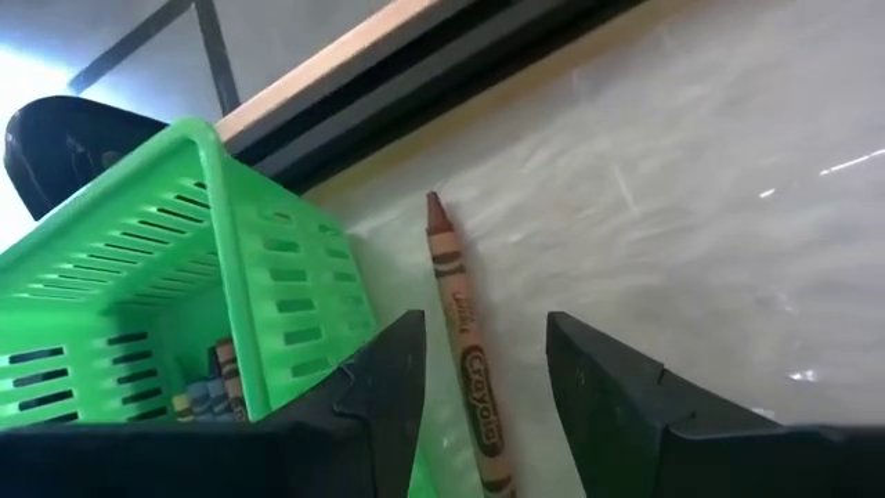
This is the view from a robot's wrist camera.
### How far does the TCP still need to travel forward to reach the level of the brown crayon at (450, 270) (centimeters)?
2.1

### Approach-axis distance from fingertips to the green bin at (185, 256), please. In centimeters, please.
3.8

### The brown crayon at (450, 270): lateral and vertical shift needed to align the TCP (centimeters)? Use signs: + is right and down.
(-0.9, -0.8)

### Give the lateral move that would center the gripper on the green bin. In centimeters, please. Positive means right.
-9.4

